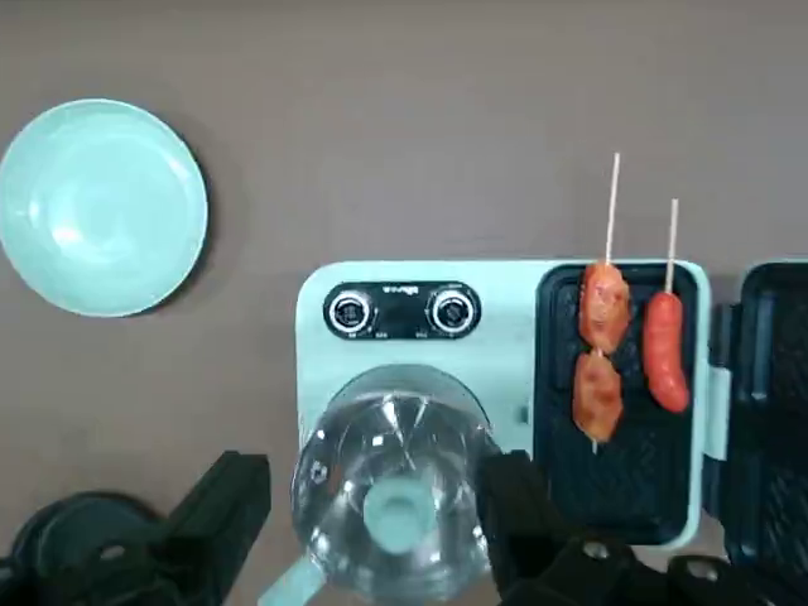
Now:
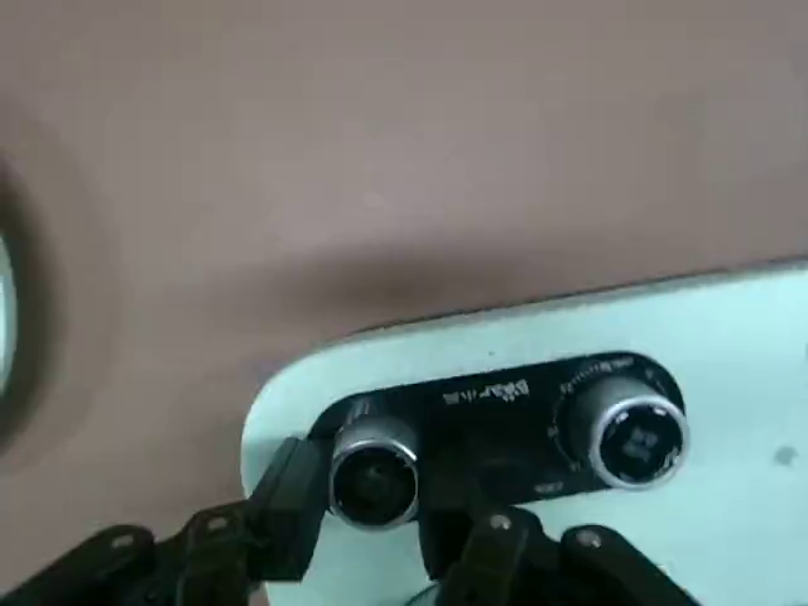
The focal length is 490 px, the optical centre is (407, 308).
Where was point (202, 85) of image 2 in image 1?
[302, 146]
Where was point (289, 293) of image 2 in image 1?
[326, 245]
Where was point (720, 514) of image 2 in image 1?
[492, 358]
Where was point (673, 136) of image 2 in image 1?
[511, 198]
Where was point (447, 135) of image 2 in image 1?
[408, 184]
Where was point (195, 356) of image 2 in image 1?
[277, 268]
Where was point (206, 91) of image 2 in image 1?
[303, 149]
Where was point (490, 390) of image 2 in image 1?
[402, 289]
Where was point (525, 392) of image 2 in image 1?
[416, 292]
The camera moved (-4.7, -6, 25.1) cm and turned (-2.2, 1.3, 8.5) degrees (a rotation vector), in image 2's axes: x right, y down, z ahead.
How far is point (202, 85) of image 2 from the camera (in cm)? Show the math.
Same point in image 1: (302, 146)
Lens distortion: small
With the camera's turn undone = (302, 146) rotated by (2.2, -1.3, -8.5) degrees = (264, 142)
Shift in x = 264 - 202 = 62 px
Pixels from centre = 264 - 407 = -143 px
Depth = (focal length * move right - pixels from centre * move ahead) / shift = (490 * (-4.7) - (-143) * 25.1) / 62 = (-2303 - (-3589.3)) / 62 = 1286.3 / 62 = 20.7 cm
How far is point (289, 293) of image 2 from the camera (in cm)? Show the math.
Same point in image 1: (326, 245)
Lens distortion: small
With the camera's turn undone = (326, 245) rotated by (2.2, -1.3, -8.5) degrees = (304, 239)
Shift in y = 239 - 293 = -54 px
Pixels from centre = 239 - 308 = -69 px
Depth = (focal length * move down - pixels from centre * move ahead) / shift = (490 * (-6) - (-69) * 25.1) / (-54) = (-2940 - (-1731.9)) / (-54) = -1208.1 / (-54) = 22.4 cm
